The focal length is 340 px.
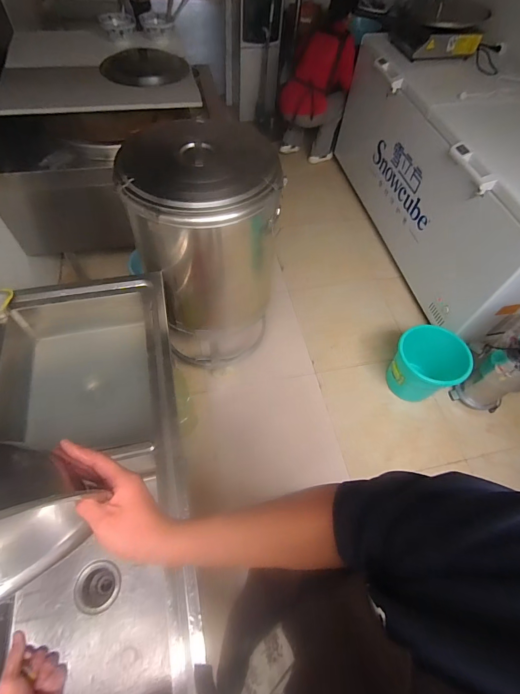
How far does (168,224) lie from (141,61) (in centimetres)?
108.1

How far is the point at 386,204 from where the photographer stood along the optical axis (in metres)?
2.331

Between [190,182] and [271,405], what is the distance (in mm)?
1193

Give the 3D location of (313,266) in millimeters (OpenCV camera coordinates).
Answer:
(409, -618, 2629)

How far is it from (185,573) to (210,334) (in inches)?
38.28

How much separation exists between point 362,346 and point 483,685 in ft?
6.437

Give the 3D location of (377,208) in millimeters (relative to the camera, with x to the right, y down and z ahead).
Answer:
(832, -987, 2439)

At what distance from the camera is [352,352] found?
2040 millimetres

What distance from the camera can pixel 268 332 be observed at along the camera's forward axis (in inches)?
74.65

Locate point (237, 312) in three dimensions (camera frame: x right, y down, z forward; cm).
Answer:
(-10.1, -15.1, 150.8)

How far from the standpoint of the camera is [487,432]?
1797mm

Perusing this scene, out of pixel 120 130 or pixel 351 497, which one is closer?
pixel 351 497

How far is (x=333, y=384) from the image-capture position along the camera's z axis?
1.870 meters

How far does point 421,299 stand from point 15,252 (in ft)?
7.308

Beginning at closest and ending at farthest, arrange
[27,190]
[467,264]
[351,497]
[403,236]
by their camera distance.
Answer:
[351,497] → [27,190] → [467,264] → [403,236]

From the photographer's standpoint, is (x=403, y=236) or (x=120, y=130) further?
(x=403, y=236)

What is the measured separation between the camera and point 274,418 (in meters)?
1.831

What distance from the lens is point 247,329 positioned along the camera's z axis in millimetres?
1621

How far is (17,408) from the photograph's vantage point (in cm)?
101.3

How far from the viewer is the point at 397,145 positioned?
2120mm

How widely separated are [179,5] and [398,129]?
133.8 centimetres

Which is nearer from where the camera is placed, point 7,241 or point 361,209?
point 7,241

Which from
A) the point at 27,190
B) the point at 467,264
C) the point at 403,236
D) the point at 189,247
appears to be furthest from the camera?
the point at 403,236
